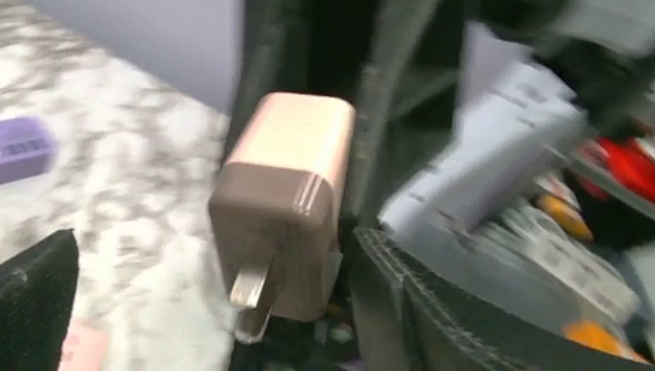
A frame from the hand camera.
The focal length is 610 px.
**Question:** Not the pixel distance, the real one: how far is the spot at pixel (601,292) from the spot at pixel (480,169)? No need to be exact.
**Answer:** ~20 in

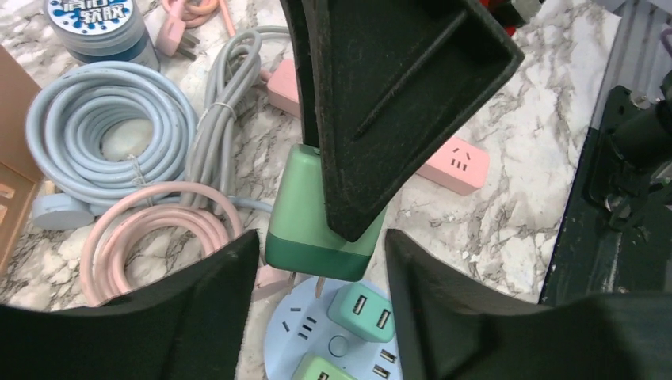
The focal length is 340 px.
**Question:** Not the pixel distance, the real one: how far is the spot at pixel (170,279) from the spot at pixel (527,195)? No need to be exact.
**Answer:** ~15 in

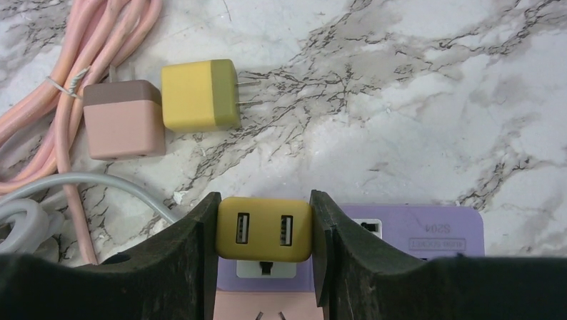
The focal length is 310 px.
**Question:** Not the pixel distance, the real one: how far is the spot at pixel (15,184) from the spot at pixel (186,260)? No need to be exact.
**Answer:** ~7 in

